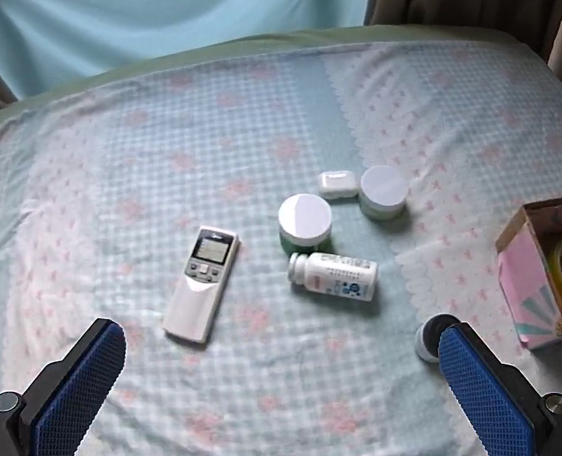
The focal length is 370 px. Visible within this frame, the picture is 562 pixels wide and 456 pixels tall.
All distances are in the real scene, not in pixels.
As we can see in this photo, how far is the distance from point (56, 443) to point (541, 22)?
1.225 metres

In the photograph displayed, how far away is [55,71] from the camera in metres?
0.928

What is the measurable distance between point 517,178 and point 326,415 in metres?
0.484

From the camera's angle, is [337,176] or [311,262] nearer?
[311,262]

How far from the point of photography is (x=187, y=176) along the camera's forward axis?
0.582 meters

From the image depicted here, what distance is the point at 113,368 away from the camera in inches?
4.09

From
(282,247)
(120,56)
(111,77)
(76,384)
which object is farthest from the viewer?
(120,56)

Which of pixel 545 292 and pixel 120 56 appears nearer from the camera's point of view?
pixel 545 292

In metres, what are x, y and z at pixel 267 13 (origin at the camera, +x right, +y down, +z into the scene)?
(-0.038, -0.608, 0.939)

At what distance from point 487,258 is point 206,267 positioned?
0.395 meters

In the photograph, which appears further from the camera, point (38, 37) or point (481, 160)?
point (38, 37)

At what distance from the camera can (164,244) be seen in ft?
1.716

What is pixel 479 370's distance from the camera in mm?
86

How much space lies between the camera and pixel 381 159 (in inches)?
22.85

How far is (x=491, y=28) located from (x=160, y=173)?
3.204 feet

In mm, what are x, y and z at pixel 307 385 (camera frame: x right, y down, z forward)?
(31, 187, 418)

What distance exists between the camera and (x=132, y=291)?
19.26 inches

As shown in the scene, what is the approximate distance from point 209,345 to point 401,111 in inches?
19.88

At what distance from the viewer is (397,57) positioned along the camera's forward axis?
2.314 feet

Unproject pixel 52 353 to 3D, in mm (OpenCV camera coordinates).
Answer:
(-324, 180, 439)

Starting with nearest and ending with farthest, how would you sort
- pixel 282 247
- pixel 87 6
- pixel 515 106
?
pixel 282 247 < pixel 515 106 < pixel 87 6

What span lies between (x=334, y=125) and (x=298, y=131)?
0.063 m

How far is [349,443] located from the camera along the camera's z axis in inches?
14.81
